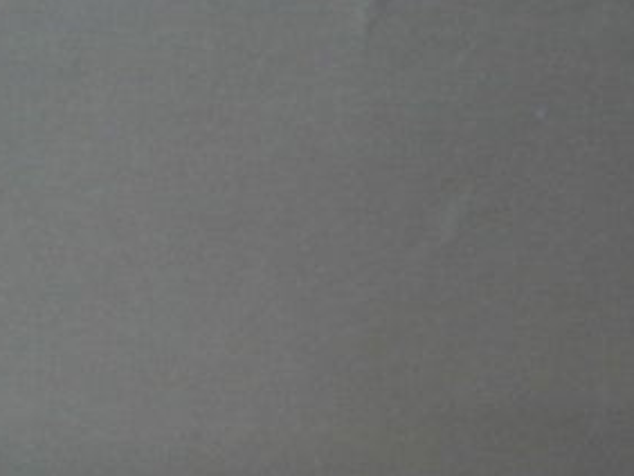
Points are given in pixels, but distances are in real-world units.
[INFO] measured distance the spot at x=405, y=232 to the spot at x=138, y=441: 51 mm
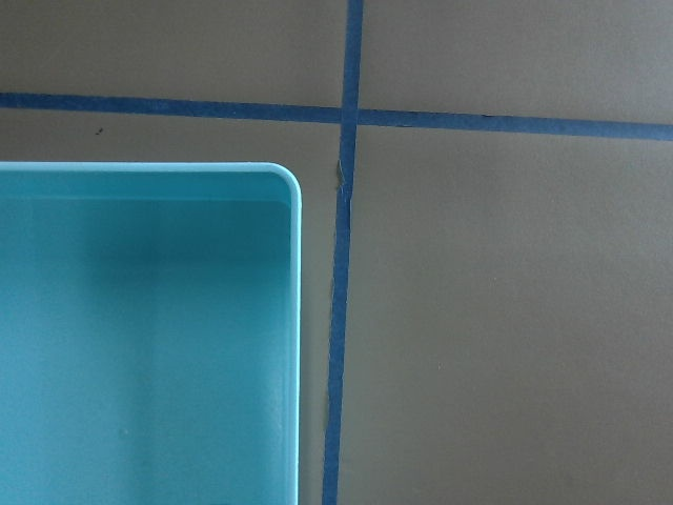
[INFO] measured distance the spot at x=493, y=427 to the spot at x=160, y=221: 260 mm
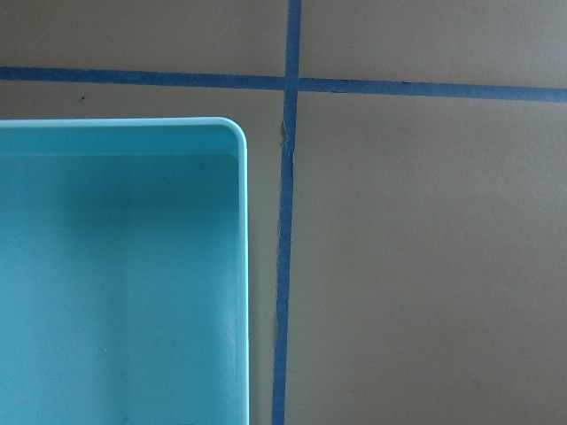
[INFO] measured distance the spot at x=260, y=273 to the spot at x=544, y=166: 242 mm
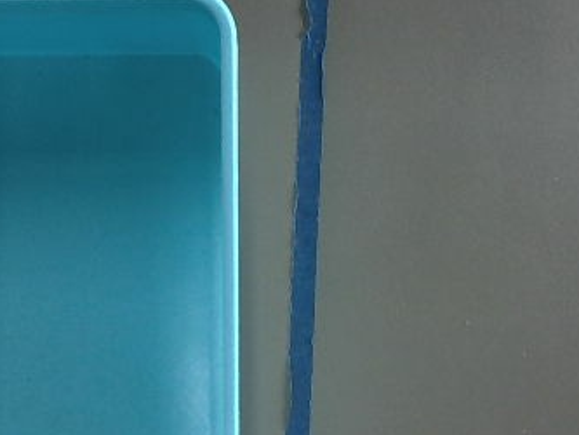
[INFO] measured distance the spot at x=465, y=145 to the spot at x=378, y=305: 75 mm
